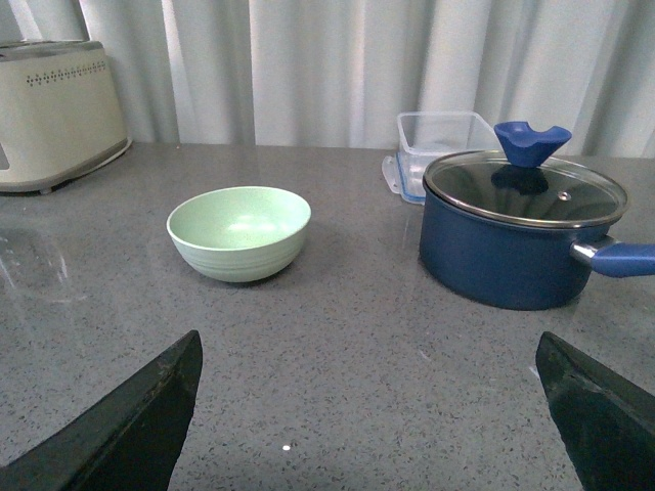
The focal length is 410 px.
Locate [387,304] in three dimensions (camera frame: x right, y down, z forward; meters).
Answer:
(0.053, 0.048, 0.365)

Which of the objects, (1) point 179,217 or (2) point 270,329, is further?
(1) point 179,217

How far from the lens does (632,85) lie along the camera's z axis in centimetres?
69.7

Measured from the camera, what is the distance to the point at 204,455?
0.241 m

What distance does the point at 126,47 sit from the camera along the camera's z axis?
2.312 feet

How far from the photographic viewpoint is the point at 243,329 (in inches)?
13.19

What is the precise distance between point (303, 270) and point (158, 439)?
33.4cm

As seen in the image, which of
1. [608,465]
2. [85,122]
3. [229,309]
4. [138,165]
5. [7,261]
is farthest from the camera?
[138,165]

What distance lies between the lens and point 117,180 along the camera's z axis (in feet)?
2.069

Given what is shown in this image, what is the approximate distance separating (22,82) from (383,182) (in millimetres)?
496

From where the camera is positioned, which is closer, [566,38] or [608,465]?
[608,465]

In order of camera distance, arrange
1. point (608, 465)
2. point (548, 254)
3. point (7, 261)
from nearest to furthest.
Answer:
1. point (608, 465)
2. point (548, 254)
3. point (7, 261)

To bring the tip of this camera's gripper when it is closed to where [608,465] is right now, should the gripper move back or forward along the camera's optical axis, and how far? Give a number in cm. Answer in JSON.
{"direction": "back", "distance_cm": 2.3}

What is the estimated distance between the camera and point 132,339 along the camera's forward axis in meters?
0.326

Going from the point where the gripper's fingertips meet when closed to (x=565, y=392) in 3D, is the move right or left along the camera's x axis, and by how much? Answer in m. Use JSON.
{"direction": "right", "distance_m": 0.044}

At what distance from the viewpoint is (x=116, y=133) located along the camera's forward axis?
722 millimetres

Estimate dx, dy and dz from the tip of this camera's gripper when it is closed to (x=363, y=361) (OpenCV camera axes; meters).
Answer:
(0.019, 0.061, 0.204)

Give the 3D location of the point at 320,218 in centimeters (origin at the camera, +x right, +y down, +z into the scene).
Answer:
(-0.9, -4.0, 51.5)

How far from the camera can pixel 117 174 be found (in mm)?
654

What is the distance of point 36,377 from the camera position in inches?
11.46

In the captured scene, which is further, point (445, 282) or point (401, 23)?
point (401, 23)

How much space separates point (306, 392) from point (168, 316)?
0.146 meters

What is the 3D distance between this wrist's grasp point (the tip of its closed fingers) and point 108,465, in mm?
57

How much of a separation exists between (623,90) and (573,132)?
0.346ft

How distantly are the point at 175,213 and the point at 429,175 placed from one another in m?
0.245

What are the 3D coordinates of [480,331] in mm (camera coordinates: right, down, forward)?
(125, 67, 333)

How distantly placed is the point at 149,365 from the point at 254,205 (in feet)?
1.236
